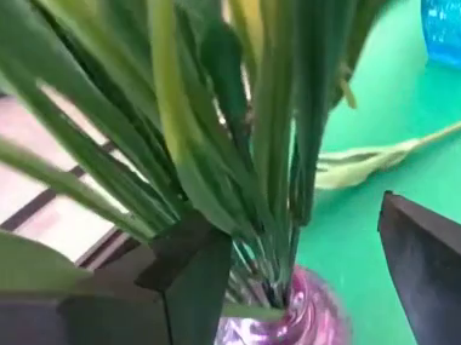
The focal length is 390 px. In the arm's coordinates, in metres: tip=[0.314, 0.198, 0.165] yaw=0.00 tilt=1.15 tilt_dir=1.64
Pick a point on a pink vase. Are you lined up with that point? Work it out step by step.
Pink vase: pixel (313, 332)
Spot straight below the gripper: (309, 210)
Offset right in the image ≈ -0.004 m
Offset up in the image ≈ -0.006 m
Image right, in the arm's axes = (cos(yaw), sin(yaw)) = (cos(0.00), sin(0.00)) = (1.000, 0.000)
Image up, in the arm's axes = (-sin(yaw), cos(yaw)) = (0.000, 1.000)
Move = offset right × image right + offset up × image up = -0.004 × (1.000, 0.000) + (-0.006) × (0.000, 1.000) = (-0.004, -0.006) m
Goal = tip + move = (0.314, 0.198) + (-0.004, -0.006) = (0.310, 0.192) m
Length of the move = √((-0.004)² + (-0.006)²) = 0.007 m
Lined up (within 0.02 m)? 0.007 < 0.02, so yes
